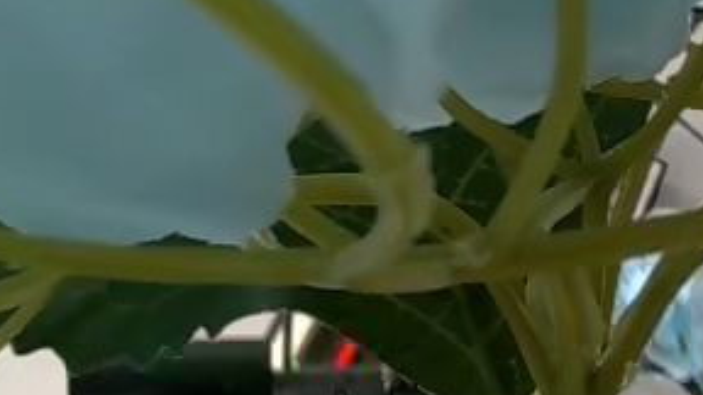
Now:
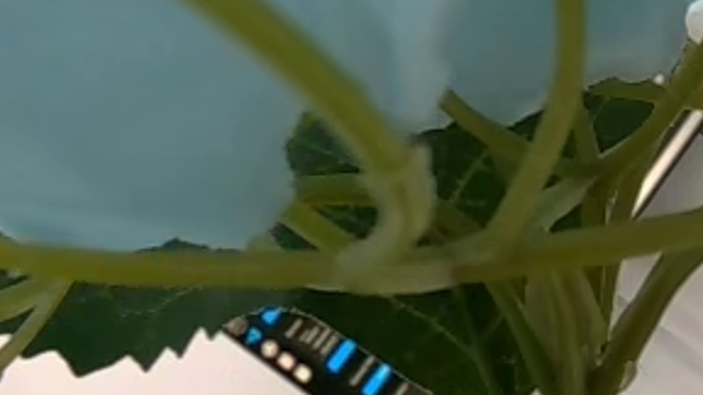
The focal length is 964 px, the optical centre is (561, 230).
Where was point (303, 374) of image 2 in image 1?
out of view
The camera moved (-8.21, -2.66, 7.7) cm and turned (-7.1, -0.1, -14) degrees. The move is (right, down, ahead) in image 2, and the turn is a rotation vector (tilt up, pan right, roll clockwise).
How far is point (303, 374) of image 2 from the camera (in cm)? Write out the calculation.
In image 1: out of view, so can't triangulate
Depth ≈ 183.2 cm
